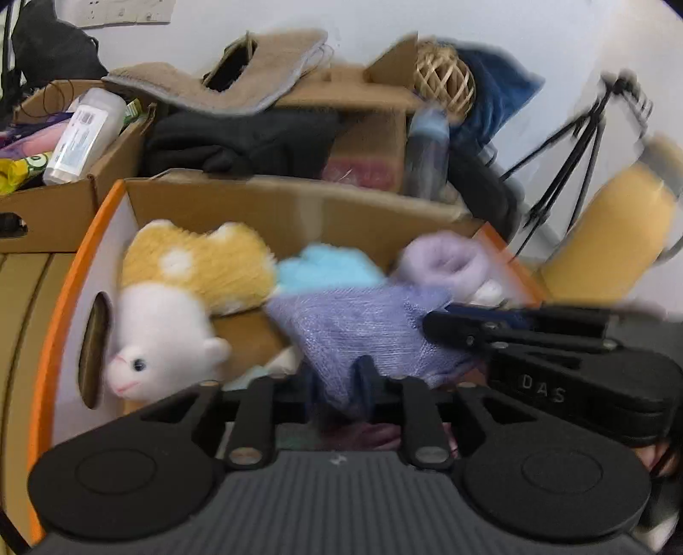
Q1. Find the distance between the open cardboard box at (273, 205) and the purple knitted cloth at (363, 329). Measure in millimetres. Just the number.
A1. 125

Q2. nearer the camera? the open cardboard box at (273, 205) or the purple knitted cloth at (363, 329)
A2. purple knitted cloth

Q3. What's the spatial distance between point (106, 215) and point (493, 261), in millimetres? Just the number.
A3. 320

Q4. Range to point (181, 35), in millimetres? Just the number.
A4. 486

